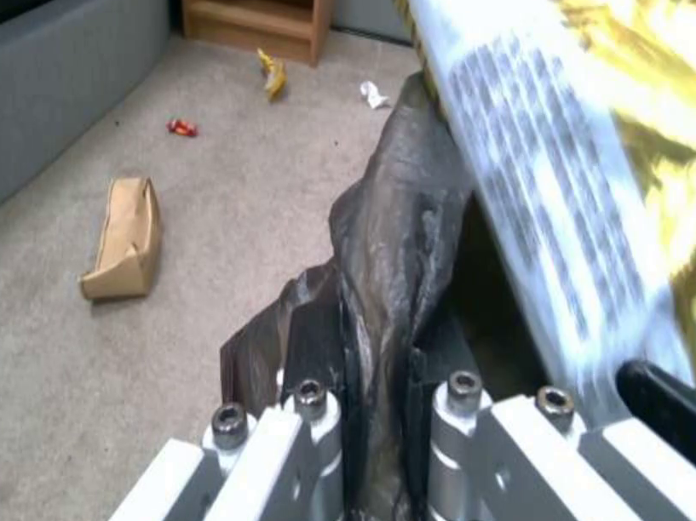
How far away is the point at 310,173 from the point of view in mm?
883

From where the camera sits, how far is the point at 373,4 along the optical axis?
1.446 metres

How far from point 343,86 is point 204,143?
464mm

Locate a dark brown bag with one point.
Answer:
(398, 245)

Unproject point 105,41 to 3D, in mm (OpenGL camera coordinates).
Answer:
(-512, 348, -862)

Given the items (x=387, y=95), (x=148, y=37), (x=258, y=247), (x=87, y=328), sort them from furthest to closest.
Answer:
(x=387, y=95), (x=148, y=37), (x=258, y=247), (x=87, y=328)

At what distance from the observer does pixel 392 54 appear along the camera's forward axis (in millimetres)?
1429

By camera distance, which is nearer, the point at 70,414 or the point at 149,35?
the point at 70,414

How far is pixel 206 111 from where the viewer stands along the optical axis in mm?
978

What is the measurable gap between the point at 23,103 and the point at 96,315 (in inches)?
13.54

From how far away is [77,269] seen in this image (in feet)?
2.012

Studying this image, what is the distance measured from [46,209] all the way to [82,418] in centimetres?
35.2

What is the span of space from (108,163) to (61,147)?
3.61 inches

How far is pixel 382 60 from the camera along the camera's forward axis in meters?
1.378

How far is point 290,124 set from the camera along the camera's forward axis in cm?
100.4

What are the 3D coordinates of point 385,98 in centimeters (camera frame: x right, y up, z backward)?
(10.3, 33.8, -117.9)

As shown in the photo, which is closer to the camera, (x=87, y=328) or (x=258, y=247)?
(x=87, y=328)

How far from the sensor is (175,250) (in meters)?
0.673
